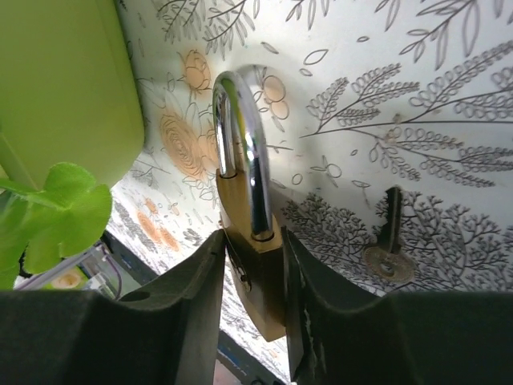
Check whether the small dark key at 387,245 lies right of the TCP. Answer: yes
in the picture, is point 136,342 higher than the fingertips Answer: no
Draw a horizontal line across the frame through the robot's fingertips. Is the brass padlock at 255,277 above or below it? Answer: below
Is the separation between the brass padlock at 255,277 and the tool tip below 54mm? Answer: yes
